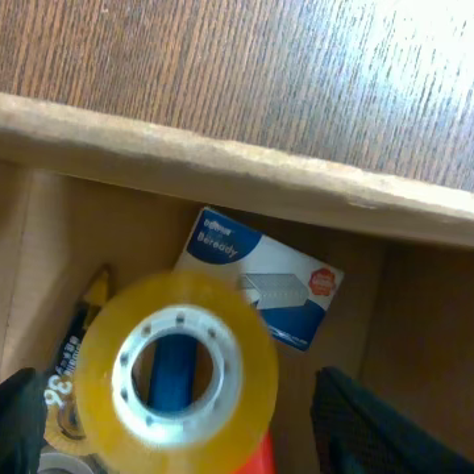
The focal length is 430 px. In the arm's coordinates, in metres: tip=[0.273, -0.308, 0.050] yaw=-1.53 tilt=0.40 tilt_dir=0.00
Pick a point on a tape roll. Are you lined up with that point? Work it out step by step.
Tape roll: at (196, 440)
Spot straight below the gripper: (178, 332)
Offset right in the picture: about 0.004 m
Offset up in the picture: about -0.020 m
Picture right, in the arm's axes = (cos(yaw), sin(yaw)) = (cos(-1.53), sin(-1.53)) = (0.041, -0.999)
Picture up, in the arm's axes = (-sin(yaw), cos(yaw)) = (0.999, 0.041)
Move = offset right * picture right + offset up * picture up = 0.004 * (0.041, -0.999) + (-0.020) * (0.999, 0.041) = (-0.020, -0.005) m
Target = tip + move = (0.273, -0.308) + (-0.020, -0.005) = (0.253, -0.313) m
Length of the move = sqrt((-0.020)^2 + (-0.005)^2) = 0.021 m
Lined up (within 0.02 m)? 0.021 >= 0.02, so no
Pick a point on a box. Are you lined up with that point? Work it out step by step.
Box: at (286, 282)
Spot straight below the gripper: (178, 332)
Offset right in the picture: about 0.034 m
Offset up in the picture: about 0.017 m
Picture right, in the arm's axes = (cos(yaw), sin(yaw)) = (cos(-1.53), sin(-1.53)) = (0.041, -0.999)
Picture up, in the arm's axes = (-sin(yaw), cos(yaw)) = (0.999, 0.041)
Move = offset right * picture right + offset up * picture up = 0.034 * (0.041, -0.999) + 0.017 * (0.999, 0.041) = (0.018, -0.033) m
Target = tip + move = (0.273, -0.308) + (0.018, -0.033) = (0.291, -0.341) m
Length of the move = sqrt(0.018^2 + (-0.033)^2) = 0.038 m
Lined up (within 0.02 m)? 0.038 >= 0.02, so no
